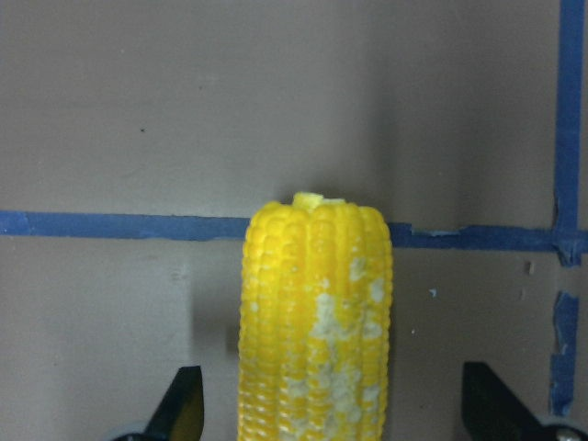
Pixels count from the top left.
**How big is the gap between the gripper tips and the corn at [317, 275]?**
~5.1cm

